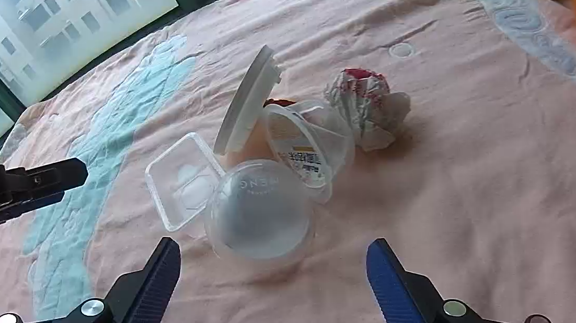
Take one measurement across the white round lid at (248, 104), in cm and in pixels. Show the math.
Physical span ≈ 8.2 cm
Edges: (222, 155), (273, 56)
Span in the image = √((273 - 222)² + (155 - 56)²) = 111 px
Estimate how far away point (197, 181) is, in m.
0.272
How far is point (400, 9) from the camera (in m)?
0.316
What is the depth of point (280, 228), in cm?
19.1
